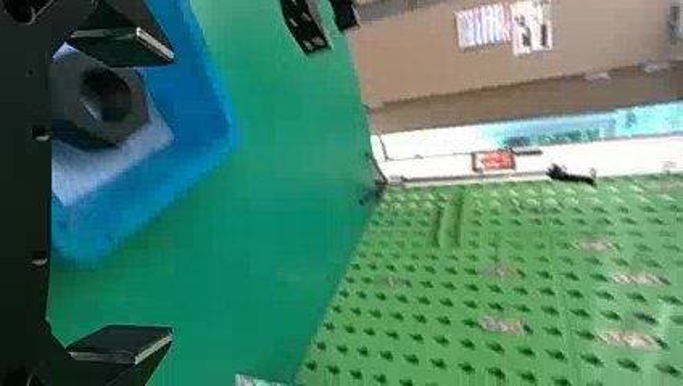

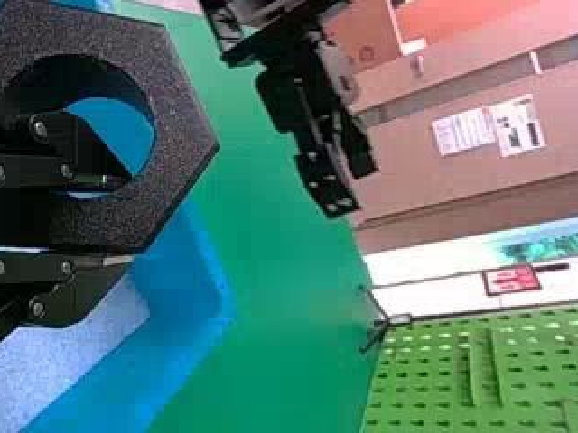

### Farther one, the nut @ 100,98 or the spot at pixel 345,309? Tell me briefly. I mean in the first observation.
Farther: the spot at pixel 345,309

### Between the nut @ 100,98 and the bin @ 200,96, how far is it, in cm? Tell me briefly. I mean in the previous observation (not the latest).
It comes to 9.6 cm.

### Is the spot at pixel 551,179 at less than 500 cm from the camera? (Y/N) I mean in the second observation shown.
Y

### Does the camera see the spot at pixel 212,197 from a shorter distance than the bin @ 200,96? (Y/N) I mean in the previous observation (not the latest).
N

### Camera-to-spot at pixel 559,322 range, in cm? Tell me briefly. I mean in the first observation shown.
It's roughly 65.0 cm from the lens.

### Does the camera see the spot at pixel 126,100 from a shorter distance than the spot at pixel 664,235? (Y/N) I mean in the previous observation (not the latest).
Y

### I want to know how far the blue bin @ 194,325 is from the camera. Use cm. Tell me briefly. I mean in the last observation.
Roughly 34.9 cm.

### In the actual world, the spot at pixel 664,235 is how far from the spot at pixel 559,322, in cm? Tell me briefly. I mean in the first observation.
I'd say 35.7 cm.

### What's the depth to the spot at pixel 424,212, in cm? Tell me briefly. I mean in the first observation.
Roughly 107.1 cm from the viewpoint.

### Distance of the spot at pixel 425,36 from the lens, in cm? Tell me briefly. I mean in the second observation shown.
The camera is 259.7 cm from the spot at pixel 425,36.

